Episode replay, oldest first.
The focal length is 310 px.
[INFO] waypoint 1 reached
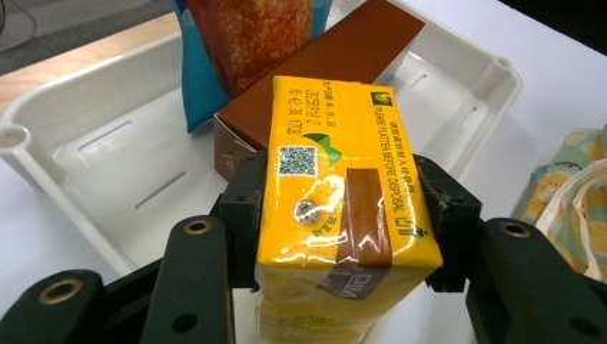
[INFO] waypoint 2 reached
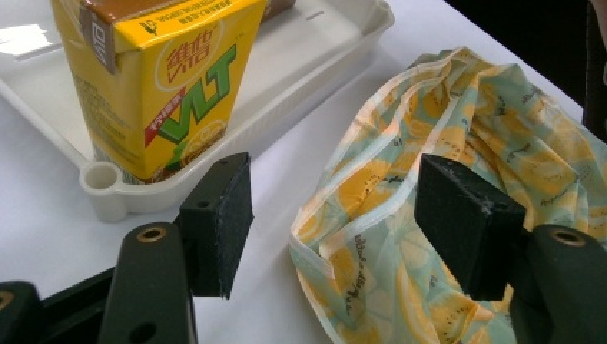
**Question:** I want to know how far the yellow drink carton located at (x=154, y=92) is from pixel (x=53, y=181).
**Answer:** 10.0 cm.

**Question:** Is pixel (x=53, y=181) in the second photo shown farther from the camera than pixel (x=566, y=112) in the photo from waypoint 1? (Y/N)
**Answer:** N.

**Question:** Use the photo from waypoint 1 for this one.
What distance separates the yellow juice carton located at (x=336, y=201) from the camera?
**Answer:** 7.3 cm.

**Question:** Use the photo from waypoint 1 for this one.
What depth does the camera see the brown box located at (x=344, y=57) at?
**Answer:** 19.6 cm.

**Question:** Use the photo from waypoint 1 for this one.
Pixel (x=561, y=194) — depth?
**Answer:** 17.7 cm.

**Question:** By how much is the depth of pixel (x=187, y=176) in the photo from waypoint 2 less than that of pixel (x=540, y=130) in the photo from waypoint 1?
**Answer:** 13.6 cm.

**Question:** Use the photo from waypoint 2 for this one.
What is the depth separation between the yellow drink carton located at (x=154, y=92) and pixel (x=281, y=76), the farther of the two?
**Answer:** 15.2 cm.

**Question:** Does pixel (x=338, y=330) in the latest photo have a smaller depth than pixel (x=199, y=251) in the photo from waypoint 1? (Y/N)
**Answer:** N.

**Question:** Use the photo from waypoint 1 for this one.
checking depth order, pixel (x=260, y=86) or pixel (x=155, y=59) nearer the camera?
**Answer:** Pixel (x=260, y=86).

